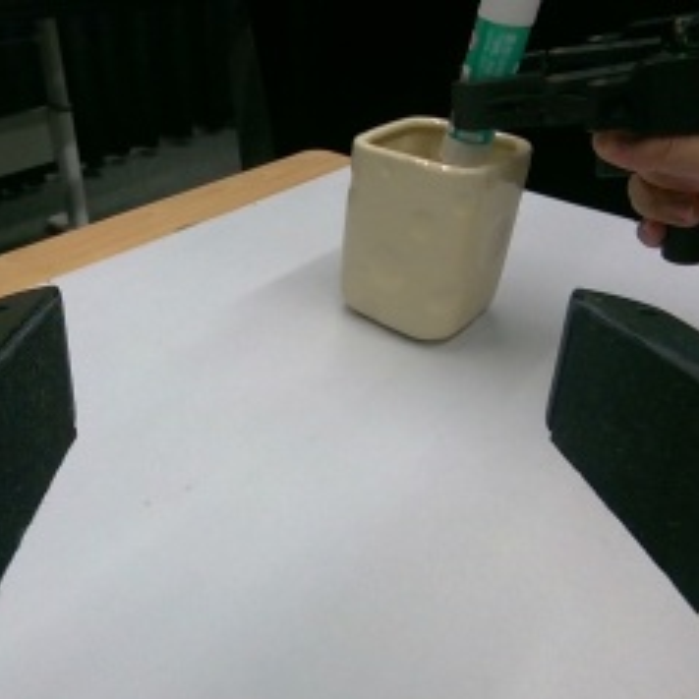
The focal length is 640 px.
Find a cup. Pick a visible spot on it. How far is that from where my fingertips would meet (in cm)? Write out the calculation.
Where the fingertips would meet: at (296, 326), depth ≈ 10.8 cm
Cup: at (432, 210), depth ≈ 33.1 cm
Ahead = object depth − fingertip depth = 33.1 − 10.8 = 22.3 cm
Right of the fingertips ≈ 8.0 cm
Down from the fingertips ≈ -7.0 cm
Total distance = √(ahead² + right² + down²) = √(22.3² + 8.0² + (-7.0)²) = 24.7 cm
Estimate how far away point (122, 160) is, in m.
2.438
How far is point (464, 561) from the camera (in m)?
0.257
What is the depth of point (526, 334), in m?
0.388
